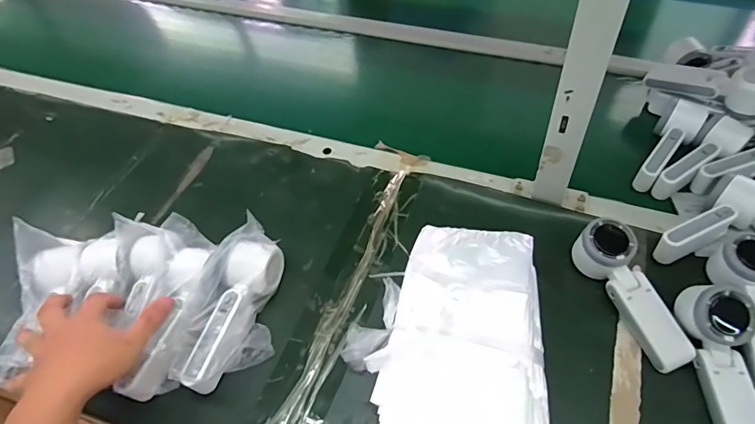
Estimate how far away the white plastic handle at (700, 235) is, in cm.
52.4
